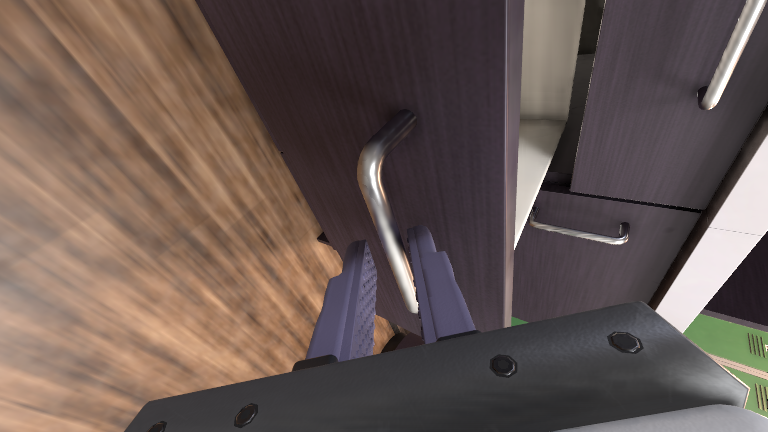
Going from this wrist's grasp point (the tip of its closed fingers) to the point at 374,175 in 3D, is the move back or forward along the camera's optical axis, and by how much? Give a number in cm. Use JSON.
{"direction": "back", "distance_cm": 3.8}

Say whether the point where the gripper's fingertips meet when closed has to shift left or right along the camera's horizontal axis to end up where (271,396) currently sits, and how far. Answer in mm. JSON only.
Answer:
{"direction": "left", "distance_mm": 27}

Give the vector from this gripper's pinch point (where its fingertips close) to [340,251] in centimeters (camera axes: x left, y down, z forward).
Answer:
(4.4, 1.6, 12.4)

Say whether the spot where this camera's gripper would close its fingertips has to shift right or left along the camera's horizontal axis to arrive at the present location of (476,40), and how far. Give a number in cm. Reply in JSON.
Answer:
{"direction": "right", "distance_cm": 2.6}

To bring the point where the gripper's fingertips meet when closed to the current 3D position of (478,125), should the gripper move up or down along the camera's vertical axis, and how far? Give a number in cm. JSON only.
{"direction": "up", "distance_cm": 5.3}

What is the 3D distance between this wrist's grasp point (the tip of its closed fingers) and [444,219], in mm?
36

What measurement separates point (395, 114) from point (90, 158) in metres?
0.717

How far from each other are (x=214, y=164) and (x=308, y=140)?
27.22 inches

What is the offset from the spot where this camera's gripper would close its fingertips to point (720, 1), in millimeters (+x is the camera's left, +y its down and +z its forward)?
(-262, -187, 83)

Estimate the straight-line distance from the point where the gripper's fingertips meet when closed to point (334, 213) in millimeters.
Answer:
92

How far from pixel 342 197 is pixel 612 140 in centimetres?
32.8

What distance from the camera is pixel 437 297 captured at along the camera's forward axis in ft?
0.305

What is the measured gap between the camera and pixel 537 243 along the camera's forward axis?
1.656 ft

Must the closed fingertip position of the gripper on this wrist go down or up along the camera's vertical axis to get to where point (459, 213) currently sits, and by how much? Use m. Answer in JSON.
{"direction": "up", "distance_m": 0.019}

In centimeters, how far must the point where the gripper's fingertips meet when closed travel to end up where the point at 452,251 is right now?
4.8

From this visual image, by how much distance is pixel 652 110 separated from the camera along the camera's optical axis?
0.992 ft

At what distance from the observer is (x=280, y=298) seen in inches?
40.04

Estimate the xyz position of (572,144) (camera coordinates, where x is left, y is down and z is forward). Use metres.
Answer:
(-0.292, -0.111, 0.460)

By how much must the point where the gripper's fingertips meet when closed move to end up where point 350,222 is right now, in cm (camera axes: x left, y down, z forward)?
(2.9, -1.3, 7.5)

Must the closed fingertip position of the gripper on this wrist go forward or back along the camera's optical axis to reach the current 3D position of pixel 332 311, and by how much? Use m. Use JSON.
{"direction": "back", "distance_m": 0.050}
